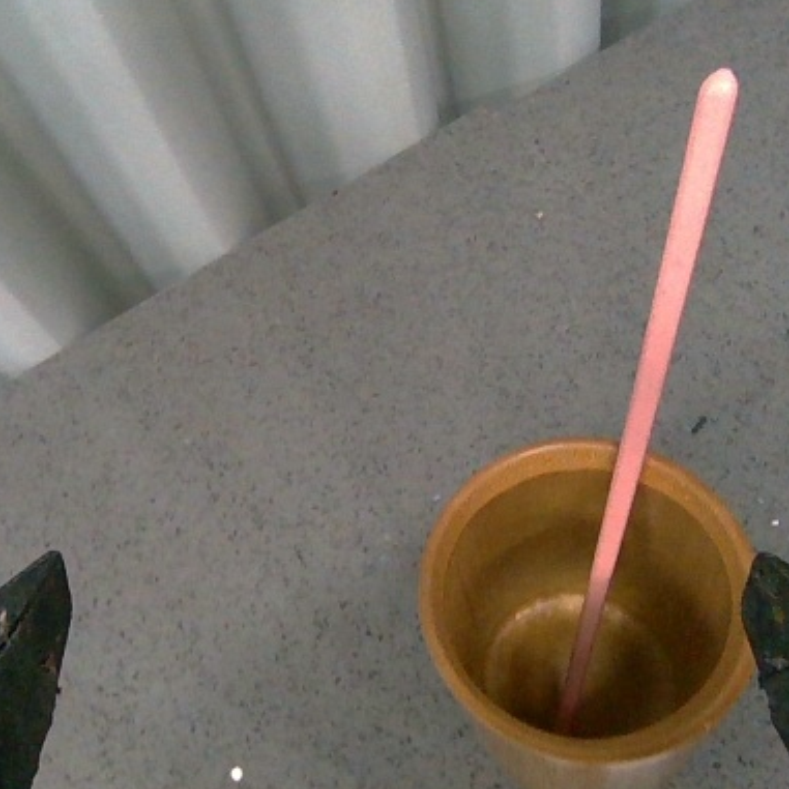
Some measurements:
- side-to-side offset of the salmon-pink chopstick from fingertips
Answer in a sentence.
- The lateral offset of the salmon-pink chopstick from the gripper fingertips is 72 mm to the right.
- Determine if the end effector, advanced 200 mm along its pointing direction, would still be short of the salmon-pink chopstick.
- No.
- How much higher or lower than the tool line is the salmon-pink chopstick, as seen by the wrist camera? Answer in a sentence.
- In the gripper frame, the vertical correction needed to align with the salmon-pink chopstick is 35 mm up.
